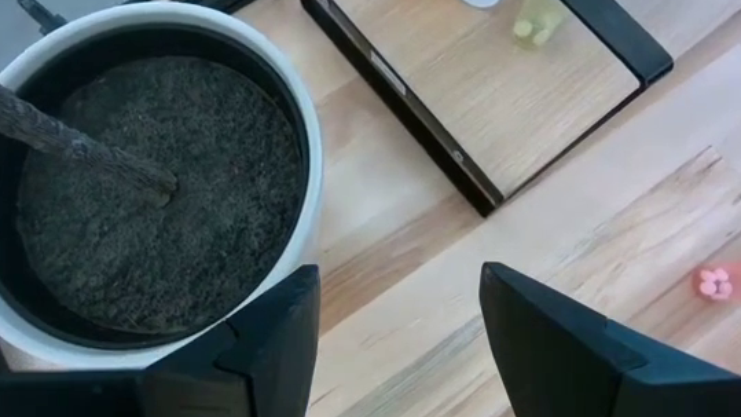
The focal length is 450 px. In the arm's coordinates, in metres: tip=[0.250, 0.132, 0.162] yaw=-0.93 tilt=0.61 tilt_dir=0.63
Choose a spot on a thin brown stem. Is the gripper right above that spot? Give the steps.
Thin brown stem: at (32, 123)
Going straight down, the gripper lands at: (375, 309)
Gap right in the image ≈ -0.089 m
Gap up in the image ≈ 0.038 m
Image right, in the arm's axes = (cos(yaw), sin(yaw)) = (cos(-0.93), sin(-0.93)) = (0.598, -0.802)
Image up, in the arm's axes = (-sin(yaw), cos(yaw)) = (0.802, 0.598)
Move = gap right * image right + gap up * image up = -0.089 * (0.598, -0.802) + 0.038 * (0.802, 0.598) = (-0.023, 0.094) m
New position = tip + move = (0.250, 0.132) + (-0.023, 0.094) = (0.227, 0.226) m
Length of the move = sqrt((-0.023)^2 + 0.094^2) = 0.097 m
Lined up (within 0.02 m)? 0.097 >= 0.02, so no
